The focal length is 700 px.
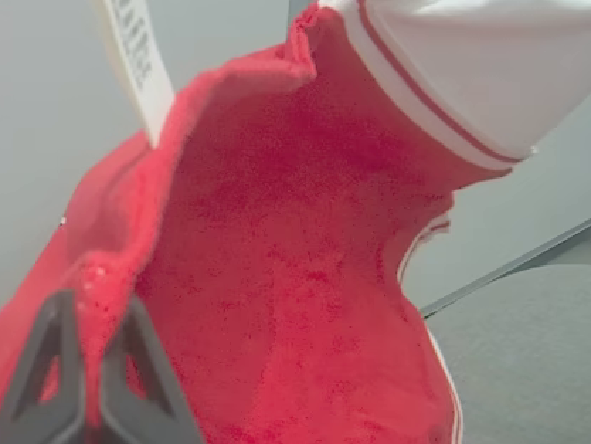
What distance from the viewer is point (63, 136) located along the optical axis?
0.52m

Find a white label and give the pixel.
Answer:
[132, 39]

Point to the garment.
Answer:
(288,287)

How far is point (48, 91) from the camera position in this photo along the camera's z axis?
1.617 feet

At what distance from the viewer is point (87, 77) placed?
0.52m

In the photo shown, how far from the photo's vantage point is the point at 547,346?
0.60 m

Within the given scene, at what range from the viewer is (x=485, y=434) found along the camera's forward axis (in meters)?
0.48

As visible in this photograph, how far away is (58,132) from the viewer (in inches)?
20.16

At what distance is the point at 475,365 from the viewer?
55.7cm

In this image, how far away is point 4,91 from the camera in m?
0.46
